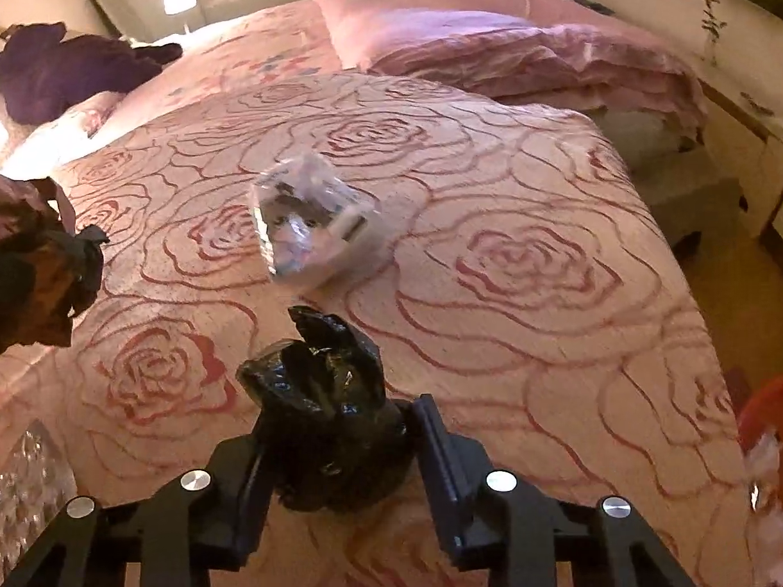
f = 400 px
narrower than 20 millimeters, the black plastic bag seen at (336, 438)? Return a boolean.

False

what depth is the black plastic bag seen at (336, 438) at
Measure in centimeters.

9.4 centimeters

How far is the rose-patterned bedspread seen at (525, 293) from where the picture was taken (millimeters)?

164 millimeters

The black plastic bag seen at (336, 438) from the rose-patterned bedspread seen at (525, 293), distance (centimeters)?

11.5 centimeters

